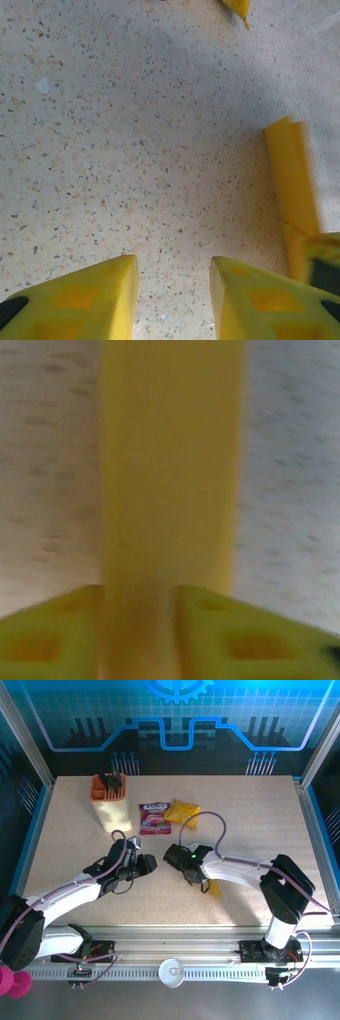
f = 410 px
Estimate the distance between the fingertips and the slim orange-yellow paper plane at [168, 389].
Answer: Around 7.4 cm, I'd say.
